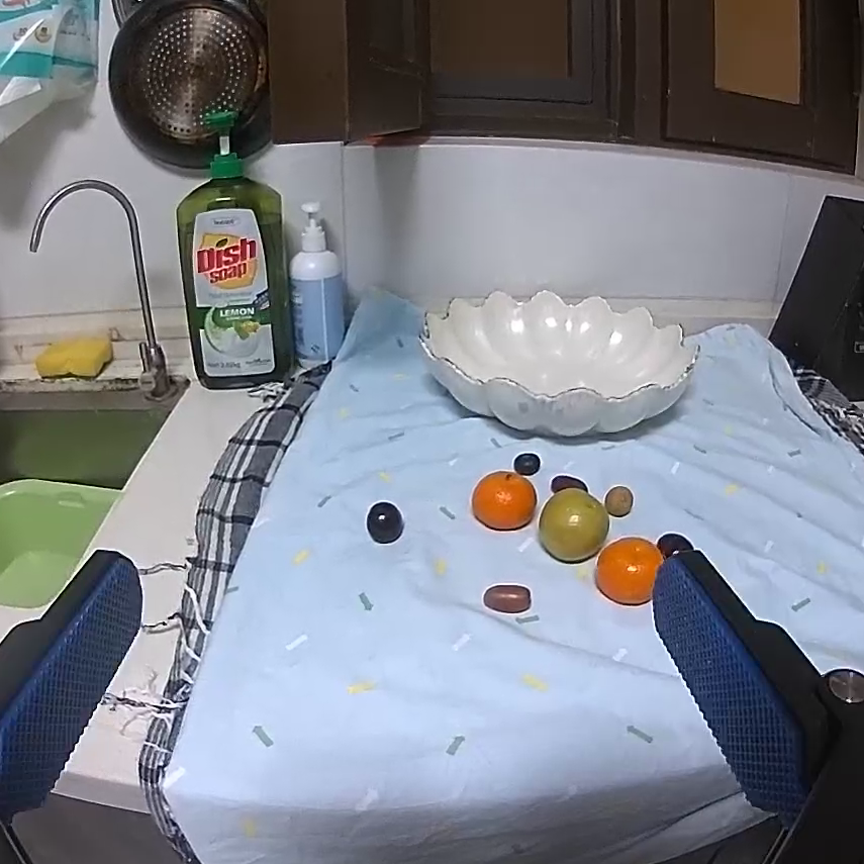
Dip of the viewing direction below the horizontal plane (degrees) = 29°
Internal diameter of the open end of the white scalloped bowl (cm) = 26.6cm
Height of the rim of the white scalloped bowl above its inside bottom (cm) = 6.0cm
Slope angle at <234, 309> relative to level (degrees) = 89°
